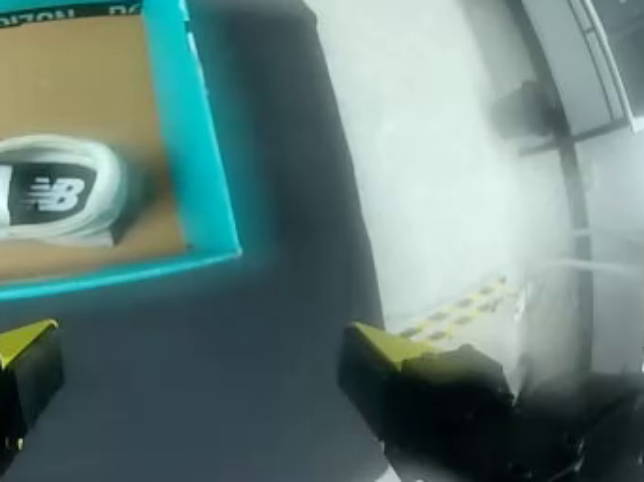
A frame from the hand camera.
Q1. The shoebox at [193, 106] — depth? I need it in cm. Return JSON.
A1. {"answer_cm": 25.8}

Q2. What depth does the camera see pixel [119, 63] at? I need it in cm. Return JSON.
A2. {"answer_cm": 33.8}

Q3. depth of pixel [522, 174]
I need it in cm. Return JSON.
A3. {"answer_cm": 201.1}

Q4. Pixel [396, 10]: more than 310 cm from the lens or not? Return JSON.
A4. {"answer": false}

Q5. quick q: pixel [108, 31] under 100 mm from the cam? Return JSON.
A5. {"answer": false}

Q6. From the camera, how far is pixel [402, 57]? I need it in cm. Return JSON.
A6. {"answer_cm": 160.8}

